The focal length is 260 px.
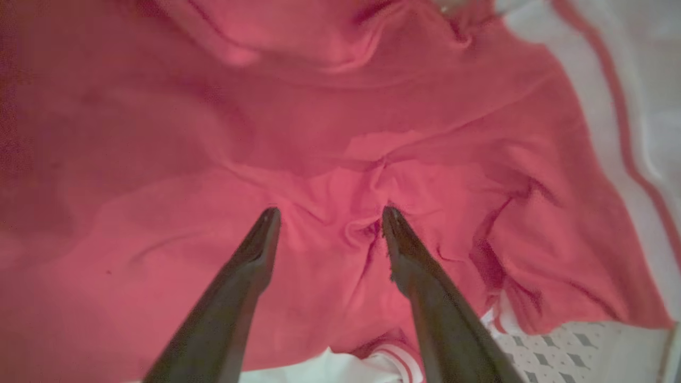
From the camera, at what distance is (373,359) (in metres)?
0.162

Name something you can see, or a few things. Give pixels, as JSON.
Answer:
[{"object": "red clothing", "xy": [372, 133]}]
